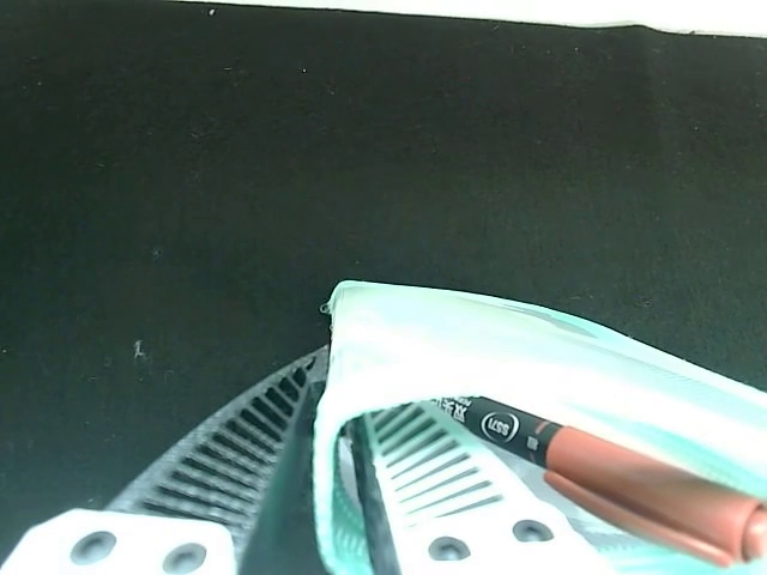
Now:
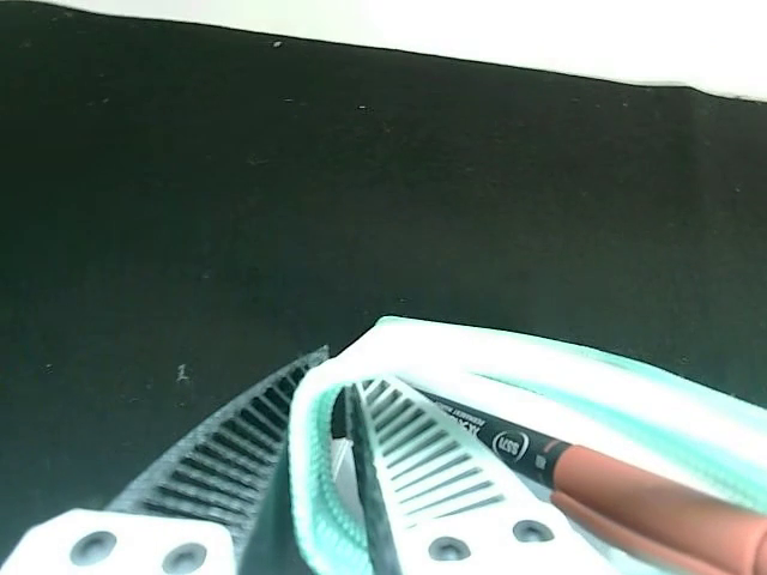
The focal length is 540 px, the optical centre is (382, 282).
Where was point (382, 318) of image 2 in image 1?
[341, 283]
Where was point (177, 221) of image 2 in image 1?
[123, 199]
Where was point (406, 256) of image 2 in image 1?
[359, 219]
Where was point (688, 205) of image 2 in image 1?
[645, 146]
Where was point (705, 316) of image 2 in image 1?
[666, 257]
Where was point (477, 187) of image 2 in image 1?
[427, 143]
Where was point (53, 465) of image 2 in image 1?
[17, 449]
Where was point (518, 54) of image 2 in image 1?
out of view
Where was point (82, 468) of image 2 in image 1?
[45, 450]
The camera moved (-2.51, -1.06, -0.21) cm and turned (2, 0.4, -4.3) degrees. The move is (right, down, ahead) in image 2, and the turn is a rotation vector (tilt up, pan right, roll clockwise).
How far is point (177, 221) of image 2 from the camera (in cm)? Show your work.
In image 1: (123, 199)
Lens distortion: small
With the camera's turn undone = (123, 199) rotated by (-2, -0.4, 4.3) degrees = (126, 199)
Parallax in x = 126 - 177 = -51 px
Pixels from centre = 126 - 382 = -256 px
Depth = (focal length * move right - pixels from centre * move ahead) / parallax = (540 * (-2.51) - (-256) * (-0.21)) / (-51) = (-1355.4 - 53.76) / (-51) = -1409.16 / (-51) = 27.6 cm
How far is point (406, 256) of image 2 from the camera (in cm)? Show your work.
In image 1: (359, 219)
Lens distortion: small
With the camera's turn undone = (359, 219) rotated by (-2, -0.4, 4.3) degrees = (359, 236)
Parallax in x = 359 - 406 = -47 px
Pixels from centre = 359 - 382 = -23 px
Depth = (focal length * move right - pixels from centre * move ahead) / parallax = (540 * (-2.51) - (-23) * (-0.21)) / (-47) = (-1355.4 - 4.83) / (-47) = -1360.23 / (-47) = 28.9 cm
